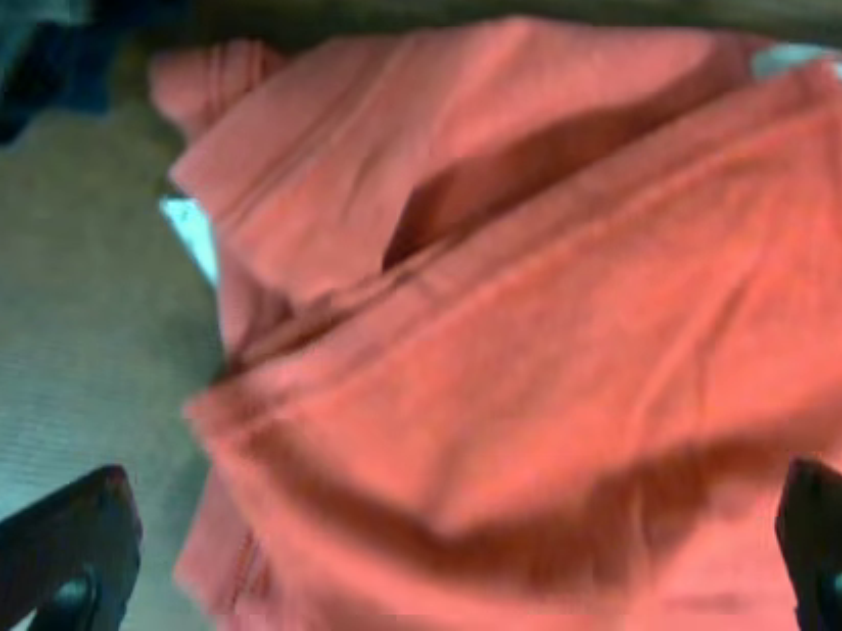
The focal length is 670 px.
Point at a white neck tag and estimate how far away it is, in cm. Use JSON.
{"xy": [189, 233], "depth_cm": 17.8}
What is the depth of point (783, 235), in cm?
17.2
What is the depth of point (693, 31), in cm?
17.1
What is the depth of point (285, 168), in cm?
15.2
